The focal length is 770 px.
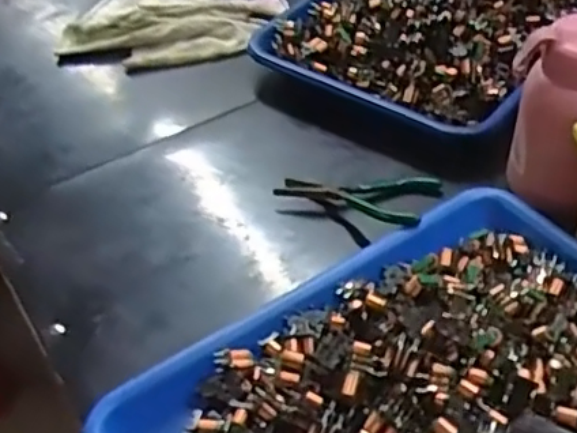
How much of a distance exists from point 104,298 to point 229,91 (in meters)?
0.290

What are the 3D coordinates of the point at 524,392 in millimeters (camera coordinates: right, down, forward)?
(120, 90, 388)

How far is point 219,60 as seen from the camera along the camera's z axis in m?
0.764

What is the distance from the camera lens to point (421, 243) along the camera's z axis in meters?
0.531

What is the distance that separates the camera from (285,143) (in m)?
0.653

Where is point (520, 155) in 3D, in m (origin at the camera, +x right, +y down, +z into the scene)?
(0.173, -0.045, 0.569)

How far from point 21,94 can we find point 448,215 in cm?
43.6

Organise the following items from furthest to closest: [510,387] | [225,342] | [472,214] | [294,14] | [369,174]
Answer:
[294,14] → [369,174] → [472,214] → [225,342] → [510,387]

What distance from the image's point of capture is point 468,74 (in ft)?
2.087

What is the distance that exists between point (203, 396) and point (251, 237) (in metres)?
0.157

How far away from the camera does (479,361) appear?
0.412m

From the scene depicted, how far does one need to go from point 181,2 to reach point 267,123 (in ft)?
0.698

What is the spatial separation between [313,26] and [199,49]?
0.118 metres

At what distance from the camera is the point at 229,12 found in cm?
79.0

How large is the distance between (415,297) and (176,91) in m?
0.389

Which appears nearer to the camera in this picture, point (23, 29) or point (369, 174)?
point (369, 174)

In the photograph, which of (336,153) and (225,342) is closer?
(225,342)

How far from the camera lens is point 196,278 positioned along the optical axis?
0.561 metres

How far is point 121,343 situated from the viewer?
0.518 meters

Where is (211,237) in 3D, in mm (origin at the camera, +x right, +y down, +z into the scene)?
(-58, 16, 585)

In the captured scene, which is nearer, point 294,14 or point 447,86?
point 447,86

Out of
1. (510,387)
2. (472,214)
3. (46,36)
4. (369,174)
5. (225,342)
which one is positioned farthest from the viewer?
(46,36)

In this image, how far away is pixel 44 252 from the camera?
572 mm
